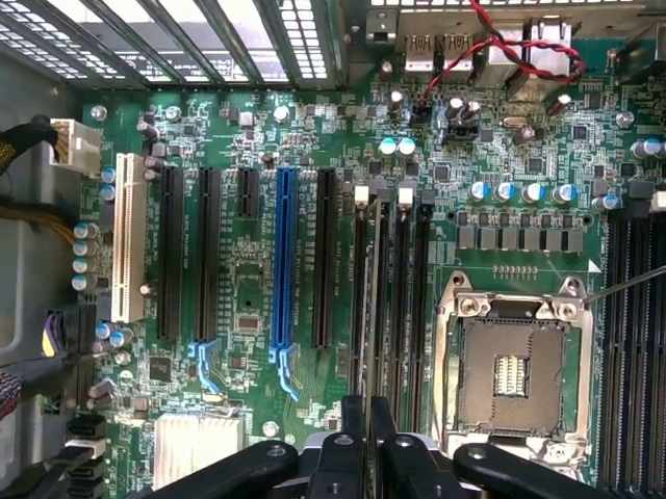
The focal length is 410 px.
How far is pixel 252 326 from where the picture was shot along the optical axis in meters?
0.216

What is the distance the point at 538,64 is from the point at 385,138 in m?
0.074

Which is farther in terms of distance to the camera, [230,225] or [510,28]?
[230,225]

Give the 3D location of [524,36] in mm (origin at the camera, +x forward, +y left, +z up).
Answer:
(178, -85, 96)

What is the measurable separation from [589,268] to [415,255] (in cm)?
8.6

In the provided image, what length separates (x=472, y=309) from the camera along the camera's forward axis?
0.666 ft

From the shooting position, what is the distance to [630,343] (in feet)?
0.646

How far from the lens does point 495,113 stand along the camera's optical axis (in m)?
0.205

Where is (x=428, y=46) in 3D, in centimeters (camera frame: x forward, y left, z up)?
(19.1, -4.5, 9.8)

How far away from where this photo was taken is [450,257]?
20.8 cm

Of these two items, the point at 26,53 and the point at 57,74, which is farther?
the point at 57,74

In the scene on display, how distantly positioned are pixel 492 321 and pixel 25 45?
247 millimetres

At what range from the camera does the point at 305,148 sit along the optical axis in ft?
0.700

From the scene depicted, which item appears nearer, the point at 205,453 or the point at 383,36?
the point at 383,36

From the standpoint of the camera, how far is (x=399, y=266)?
0.207 m

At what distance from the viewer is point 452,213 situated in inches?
8.14

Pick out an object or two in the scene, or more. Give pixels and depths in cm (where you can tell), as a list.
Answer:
- CPU socket (510, 368): 20.4 cm
- ram (369, 333)
